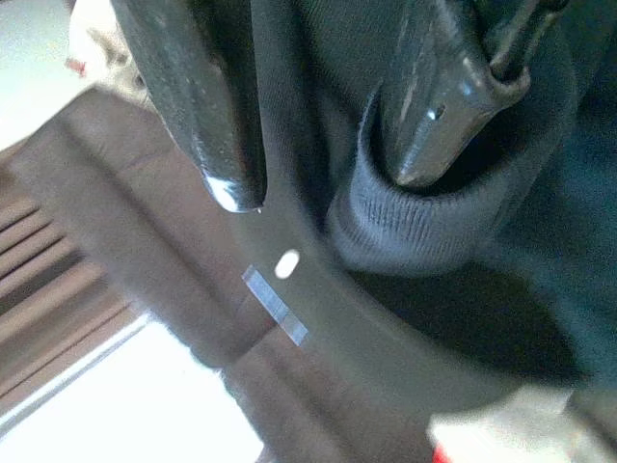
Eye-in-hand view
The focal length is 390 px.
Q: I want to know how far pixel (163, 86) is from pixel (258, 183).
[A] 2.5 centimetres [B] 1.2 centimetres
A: A
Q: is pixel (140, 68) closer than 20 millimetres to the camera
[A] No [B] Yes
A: A
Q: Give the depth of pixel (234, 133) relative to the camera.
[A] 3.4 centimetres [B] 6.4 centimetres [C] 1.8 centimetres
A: B
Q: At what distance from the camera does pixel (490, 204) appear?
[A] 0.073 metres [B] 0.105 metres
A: A
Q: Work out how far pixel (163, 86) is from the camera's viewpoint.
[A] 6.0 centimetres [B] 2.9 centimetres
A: A
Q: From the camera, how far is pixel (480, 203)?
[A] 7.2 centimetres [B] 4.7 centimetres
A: A
